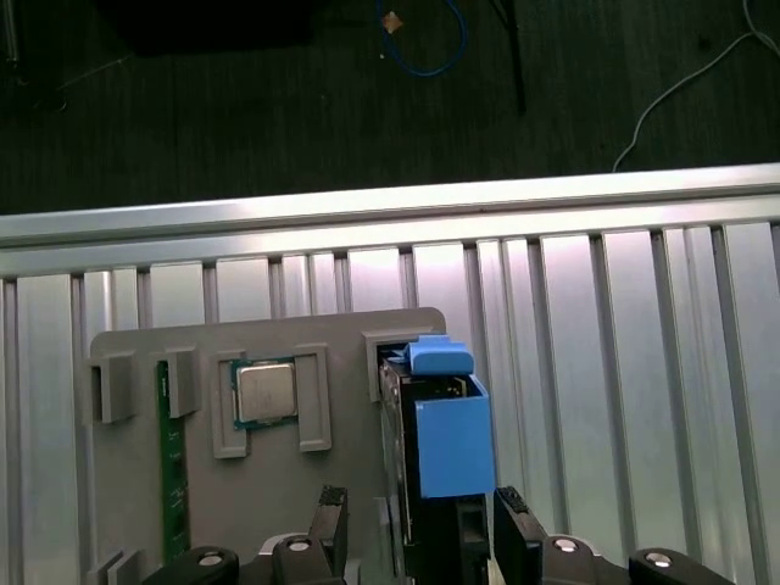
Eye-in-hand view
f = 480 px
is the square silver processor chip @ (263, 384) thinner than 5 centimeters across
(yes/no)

yes

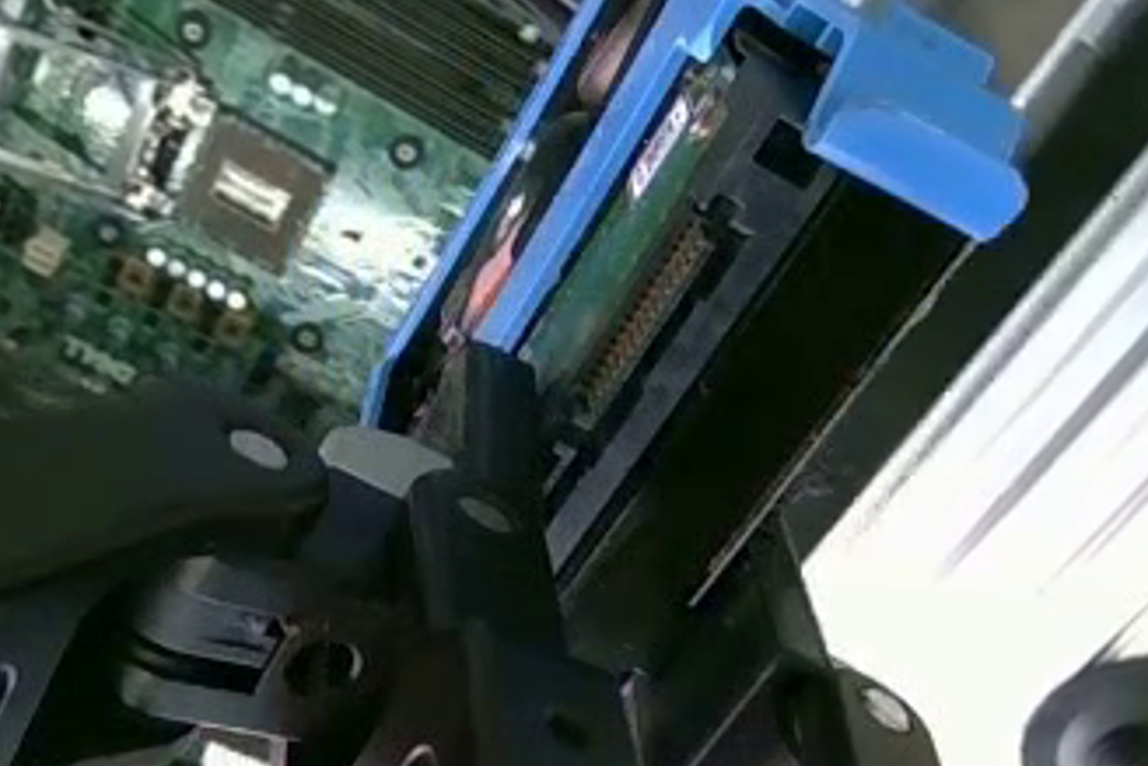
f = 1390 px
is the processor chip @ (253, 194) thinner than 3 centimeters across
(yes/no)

no

